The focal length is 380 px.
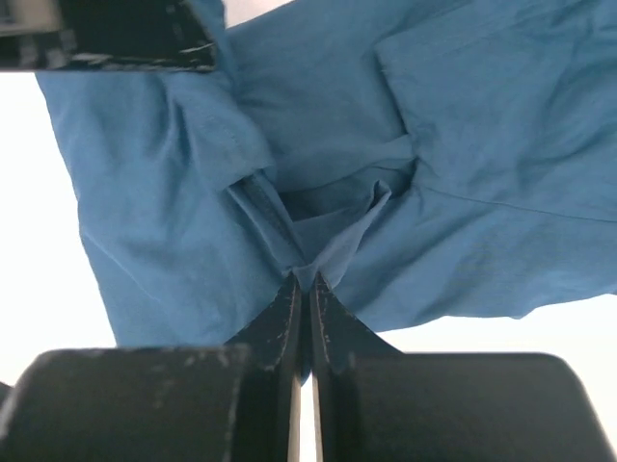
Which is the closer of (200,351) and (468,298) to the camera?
(200,351)

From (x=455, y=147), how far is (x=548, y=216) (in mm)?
61

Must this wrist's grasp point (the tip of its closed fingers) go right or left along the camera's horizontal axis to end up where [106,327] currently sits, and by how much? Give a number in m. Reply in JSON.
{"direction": "left", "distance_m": 0.138}

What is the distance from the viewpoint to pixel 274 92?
24.0 cm

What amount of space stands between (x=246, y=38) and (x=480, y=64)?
5.75 inches

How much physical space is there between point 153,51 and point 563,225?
20.8 centimetres

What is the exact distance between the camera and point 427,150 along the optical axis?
8.15 inches

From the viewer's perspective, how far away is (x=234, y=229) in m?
0.183

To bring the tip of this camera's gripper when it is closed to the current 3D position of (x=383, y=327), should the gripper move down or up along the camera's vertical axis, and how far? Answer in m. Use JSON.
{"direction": "down", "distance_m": 0.037}

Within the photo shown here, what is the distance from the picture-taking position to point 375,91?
227 mm

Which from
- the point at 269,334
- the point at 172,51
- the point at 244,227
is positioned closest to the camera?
the point at 269,334

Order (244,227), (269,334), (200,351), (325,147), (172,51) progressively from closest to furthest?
(200,351)
(269,334)
(172,51)
(244,227)
(325,147)

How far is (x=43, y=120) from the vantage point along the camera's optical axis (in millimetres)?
266

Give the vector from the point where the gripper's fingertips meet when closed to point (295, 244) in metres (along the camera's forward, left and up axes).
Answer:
(0.026, 0.005, 0.013)

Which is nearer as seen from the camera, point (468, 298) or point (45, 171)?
point (468, 298)

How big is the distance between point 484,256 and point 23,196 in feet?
1.016

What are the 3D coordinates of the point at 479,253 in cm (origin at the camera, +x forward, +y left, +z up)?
(20.5, -9.3, -1.0)

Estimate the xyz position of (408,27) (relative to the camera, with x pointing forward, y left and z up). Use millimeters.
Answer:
(221, -58, 124)

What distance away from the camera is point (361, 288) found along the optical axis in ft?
0.719

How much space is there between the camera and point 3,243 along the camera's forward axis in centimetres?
26.8

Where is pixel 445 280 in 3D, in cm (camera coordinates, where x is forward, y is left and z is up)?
(21.3, -7.7, -2.5)

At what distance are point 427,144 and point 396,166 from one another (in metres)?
0.020

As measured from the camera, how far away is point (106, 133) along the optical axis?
19.9 centimetres

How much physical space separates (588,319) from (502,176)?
0.100 metres

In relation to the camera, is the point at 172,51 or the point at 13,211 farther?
the point at 13,211

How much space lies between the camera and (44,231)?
0.867ft

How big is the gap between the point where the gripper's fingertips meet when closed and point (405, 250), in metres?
0.086
